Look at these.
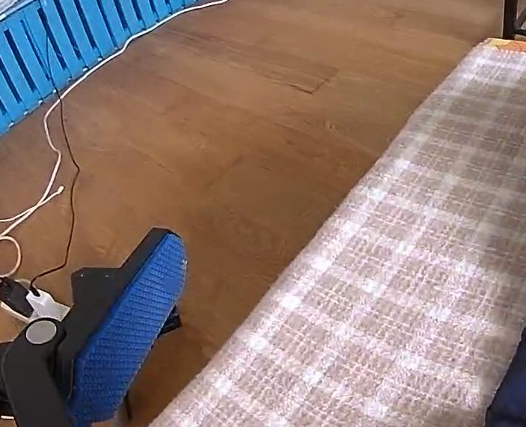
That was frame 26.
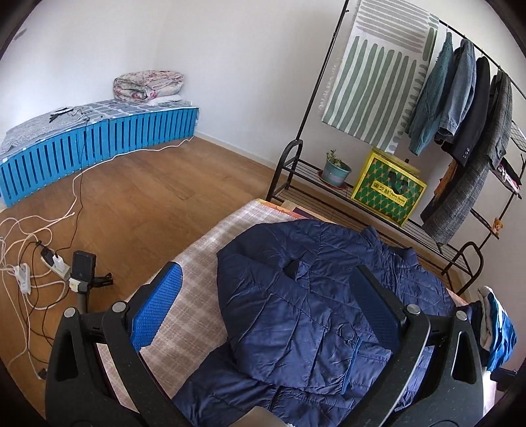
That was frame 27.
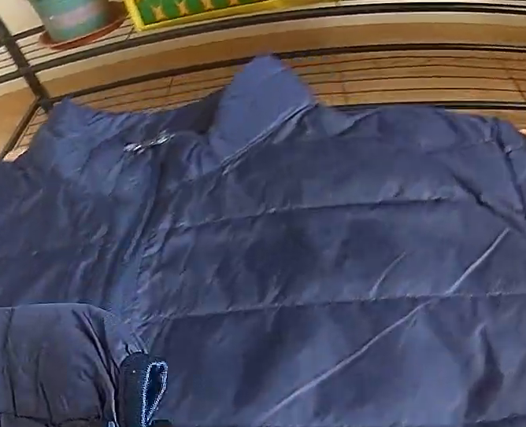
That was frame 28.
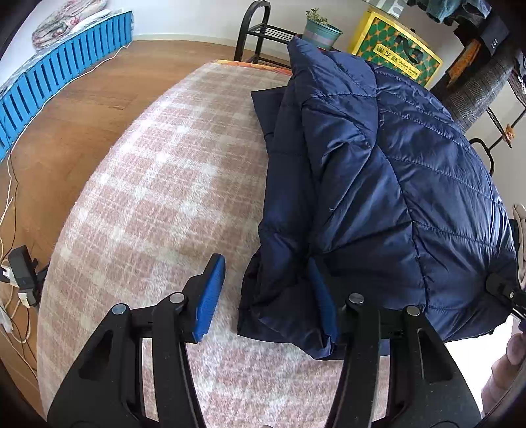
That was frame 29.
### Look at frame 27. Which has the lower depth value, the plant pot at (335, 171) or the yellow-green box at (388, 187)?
yellow-green box

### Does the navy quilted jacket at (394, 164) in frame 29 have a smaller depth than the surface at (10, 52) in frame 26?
Yes

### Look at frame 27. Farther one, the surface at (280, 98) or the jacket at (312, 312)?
surface at (280, 98)

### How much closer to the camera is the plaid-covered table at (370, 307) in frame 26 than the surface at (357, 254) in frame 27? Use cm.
16.9

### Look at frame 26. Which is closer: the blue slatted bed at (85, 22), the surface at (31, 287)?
surface at (31, 287)

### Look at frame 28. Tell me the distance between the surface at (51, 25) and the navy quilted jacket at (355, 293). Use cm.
79.2

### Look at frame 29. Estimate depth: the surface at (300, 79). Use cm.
15.6

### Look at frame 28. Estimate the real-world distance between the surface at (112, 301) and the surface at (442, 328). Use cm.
16.1

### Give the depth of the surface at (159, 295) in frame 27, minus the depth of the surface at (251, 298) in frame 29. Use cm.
-3.1

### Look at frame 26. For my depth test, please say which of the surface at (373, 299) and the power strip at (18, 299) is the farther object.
power strip at (18, 299)

